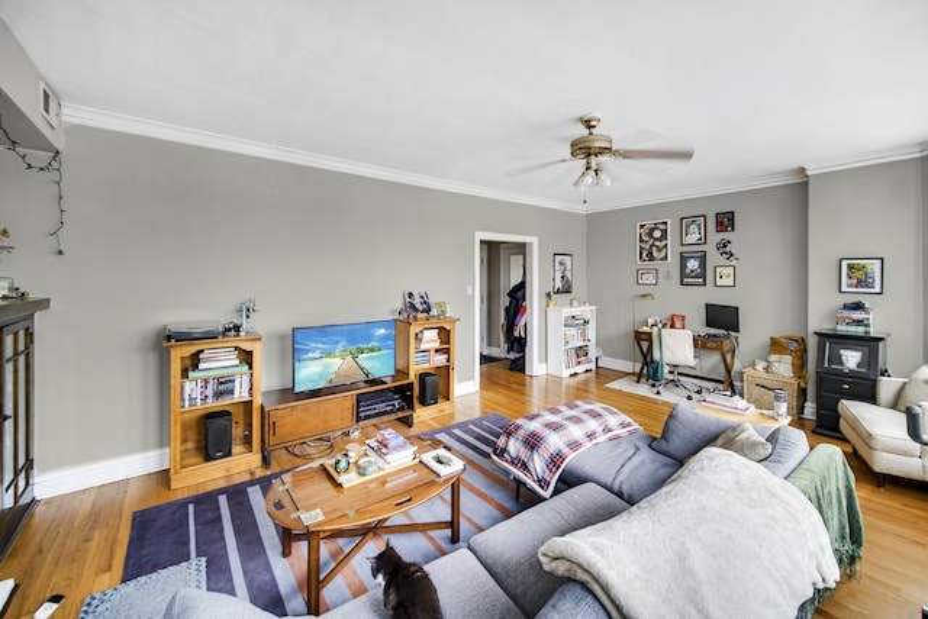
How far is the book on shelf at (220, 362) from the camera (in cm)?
288.5
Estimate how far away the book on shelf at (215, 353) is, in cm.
291.0
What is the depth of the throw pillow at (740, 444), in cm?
191.8
